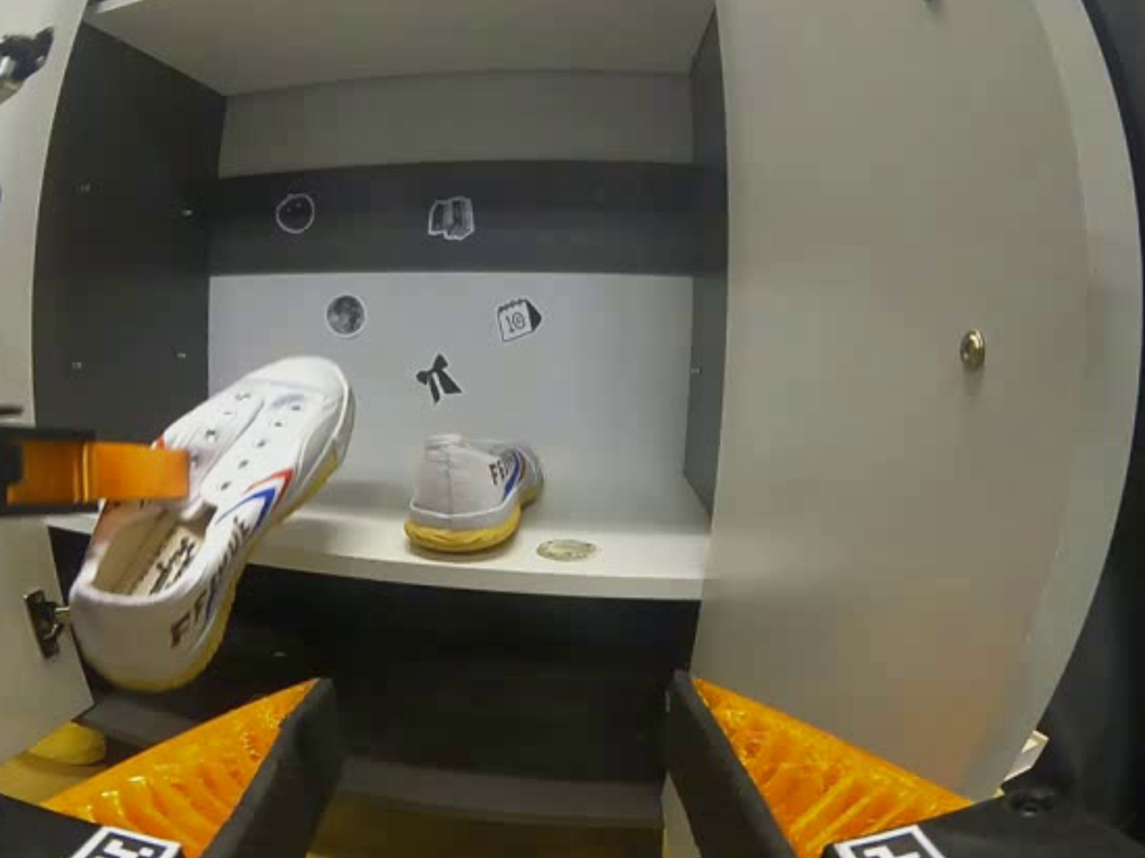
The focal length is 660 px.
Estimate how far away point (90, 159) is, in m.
0.422
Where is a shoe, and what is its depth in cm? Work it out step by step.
Position in the image: (479, 475)
Endpoints: (413, 488), (527, 504)
Span in the image = sqrt((527 - 413)^2 + (504 - 488)^2) = 115 px
Physical span ≈ 7.3 cm
Depth = focal length * physical span / span in the image = 660 * 7.3 / 115 = 41.9 cm
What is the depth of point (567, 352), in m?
0.612
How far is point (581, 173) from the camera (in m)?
0.584
